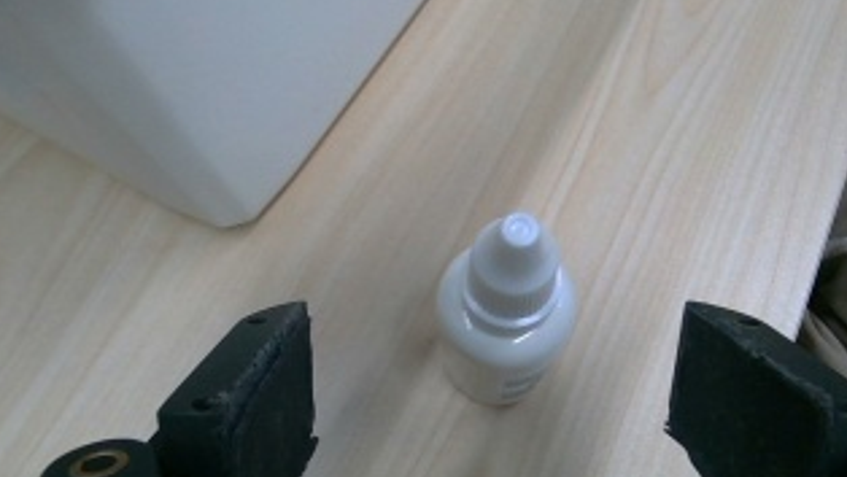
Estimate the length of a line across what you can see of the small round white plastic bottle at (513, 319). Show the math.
Real size ≈ 3.1 cm
Edges: (453, 260), (553, 359)
Apparent size = √((553 − 453)² + (359 − 260)²) = 141 px
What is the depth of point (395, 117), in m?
0.205
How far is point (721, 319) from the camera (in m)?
0.092
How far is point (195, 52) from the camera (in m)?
0.127
